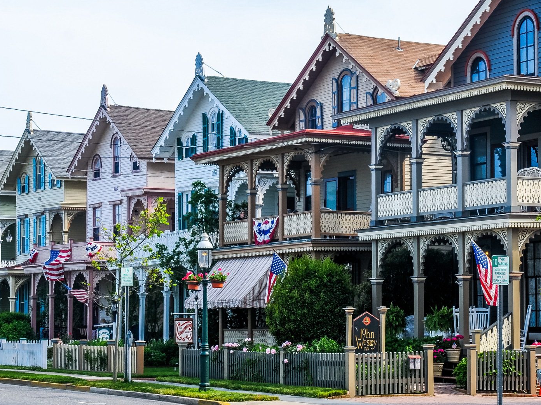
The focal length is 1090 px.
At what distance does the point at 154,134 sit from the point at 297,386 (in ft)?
89.1

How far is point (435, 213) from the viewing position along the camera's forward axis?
3000cm

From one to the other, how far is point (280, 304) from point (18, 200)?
33.1 meters

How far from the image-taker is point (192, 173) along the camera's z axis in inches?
1806

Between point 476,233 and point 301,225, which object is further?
point 301,225

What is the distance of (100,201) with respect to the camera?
52940 mm

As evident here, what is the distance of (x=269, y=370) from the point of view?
27261 mm

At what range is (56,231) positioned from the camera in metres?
58.7

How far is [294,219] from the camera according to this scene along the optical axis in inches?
1389

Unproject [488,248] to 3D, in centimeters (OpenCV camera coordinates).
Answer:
(677, 143, 3387)

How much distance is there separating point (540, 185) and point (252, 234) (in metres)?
12.0

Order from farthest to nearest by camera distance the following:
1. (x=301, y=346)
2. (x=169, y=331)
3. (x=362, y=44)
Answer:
(x=169, y=331) > (x=362, y=44) > (x=301, y=346)

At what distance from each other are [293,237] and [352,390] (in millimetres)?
11572

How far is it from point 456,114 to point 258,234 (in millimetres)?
9892

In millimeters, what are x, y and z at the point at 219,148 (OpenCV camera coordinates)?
(-2048, -2189, 44060)

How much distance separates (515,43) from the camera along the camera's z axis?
31.8 metres

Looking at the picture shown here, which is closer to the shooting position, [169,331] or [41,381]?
[41,381]

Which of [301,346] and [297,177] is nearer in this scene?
[301,346]

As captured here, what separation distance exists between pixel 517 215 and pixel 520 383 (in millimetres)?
4456

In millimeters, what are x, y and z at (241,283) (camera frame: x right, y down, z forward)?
(-973, 2700, 36223)

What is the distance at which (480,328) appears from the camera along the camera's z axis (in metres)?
30.6

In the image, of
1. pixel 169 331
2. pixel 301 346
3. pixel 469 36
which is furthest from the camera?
pixel 169 331

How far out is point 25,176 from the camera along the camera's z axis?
60.7 meters
